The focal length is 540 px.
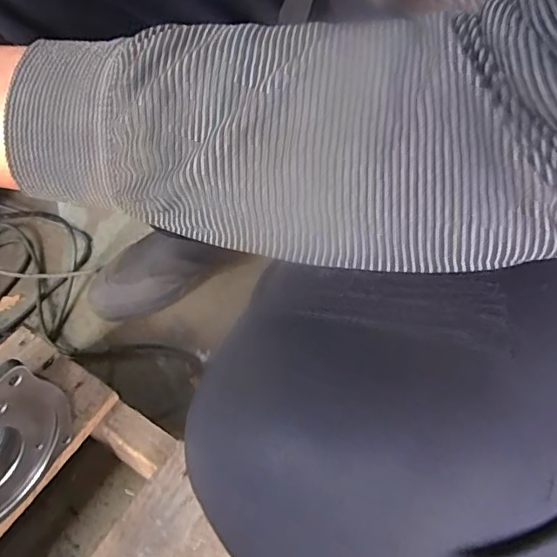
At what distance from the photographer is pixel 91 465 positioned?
582 millimetres

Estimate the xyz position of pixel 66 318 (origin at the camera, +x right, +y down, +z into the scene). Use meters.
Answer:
(-0.285, 0.055, 0.685)

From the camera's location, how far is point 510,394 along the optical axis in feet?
0.60

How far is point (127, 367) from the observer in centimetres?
65.1

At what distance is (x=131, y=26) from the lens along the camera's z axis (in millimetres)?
404

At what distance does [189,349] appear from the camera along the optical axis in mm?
659

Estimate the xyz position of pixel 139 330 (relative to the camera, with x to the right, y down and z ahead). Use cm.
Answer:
(-18.3, 6.8, 67.8)

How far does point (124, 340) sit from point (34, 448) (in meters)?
0.25

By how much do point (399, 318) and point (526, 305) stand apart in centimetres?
4.6

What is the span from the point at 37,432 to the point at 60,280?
33.6cm

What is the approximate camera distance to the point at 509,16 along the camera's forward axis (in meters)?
0.19

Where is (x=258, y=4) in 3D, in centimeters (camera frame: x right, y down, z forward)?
(-1.9, -21.4, 42.5)

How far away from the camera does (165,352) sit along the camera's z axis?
0.66 metres

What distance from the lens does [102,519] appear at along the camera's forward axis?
54.2 centimetres

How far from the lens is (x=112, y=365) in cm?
65.5
